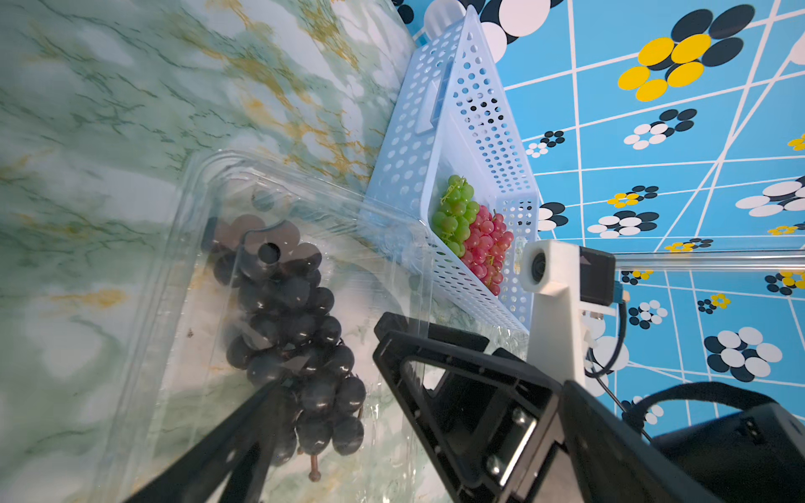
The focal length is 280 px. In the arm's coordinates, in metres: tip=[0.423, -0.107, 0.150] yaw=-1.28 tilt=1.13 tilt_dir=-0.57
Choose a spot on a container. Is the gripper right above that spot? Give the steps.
Container: pixel (185, 388)
Spot straight below the gripper: (231, 351)
Error right in the picture: about -0.015 m
Error up in the picture: about -0.016 m
Picture right, in the arm's axes = (cos(yaw), sin(yaw)) = (cos(-1.28), sin(-1.28)) = (0.287, -0.958)
Picture up, in the arm's axes = (-sin(yaw), cos(yaw)) = (0.958, 0.287)
Move = error right * picture right + error up * picture up = -0.015 * (0.287, -0.958) + (-0.016) * (0.958, 0.287) = (-0.020, 0.010) m
Target = tip + move = (0.423, -0.107) + (-0.020, 0.010) = (0.403, -0.097) m
Length of the move = sqrt((-0.020)^2 + 0.010^2) = 0.022 m
Lined up (within 0.02 m)? 0.022 >= 0.02, so no
